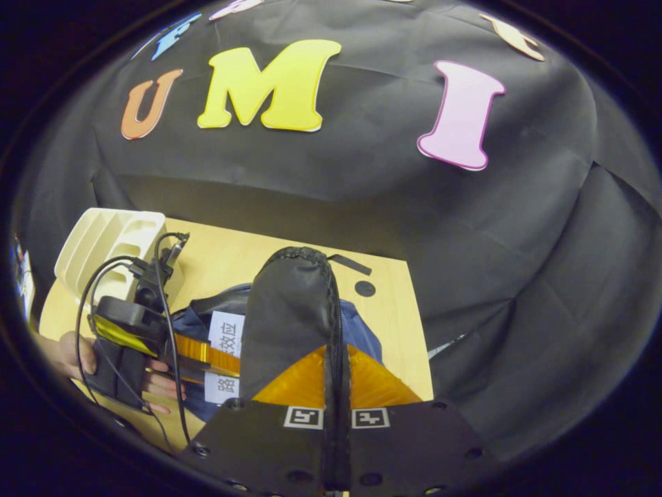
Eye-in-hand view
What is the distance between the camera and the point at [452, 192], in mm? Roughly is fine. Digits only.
490
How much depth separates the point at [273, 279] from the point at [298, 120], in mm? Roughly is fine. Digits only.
275
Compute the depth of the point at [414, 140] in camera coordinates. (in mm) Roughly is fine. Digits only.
425
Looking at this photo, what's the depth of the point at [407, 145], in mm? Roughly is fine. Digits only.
439
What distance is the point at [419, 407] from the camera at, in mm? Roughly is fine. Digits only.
61
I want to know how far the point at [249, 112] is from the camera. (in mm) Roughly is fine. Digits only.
448
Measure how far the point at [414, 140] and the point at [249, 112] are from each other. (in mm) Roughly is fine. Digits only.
398
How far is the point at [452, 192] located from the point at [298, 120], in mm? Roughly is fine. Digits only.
414
